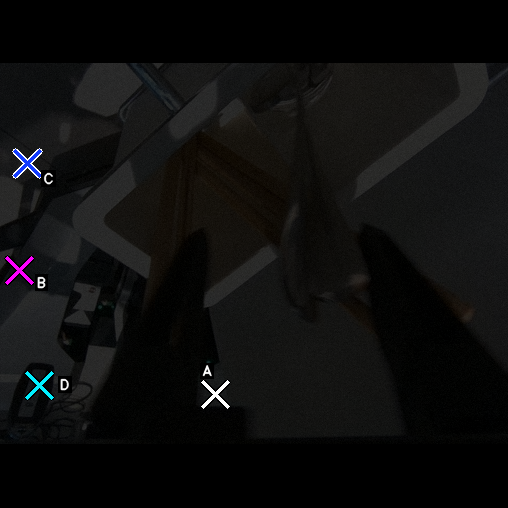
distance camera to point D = 32.2 centimetres
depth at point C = 67.4 centimetres
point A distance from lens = 81.2 centimetres
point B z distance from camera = 53.3 centimetres
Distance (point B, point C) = 25.8 centimetres
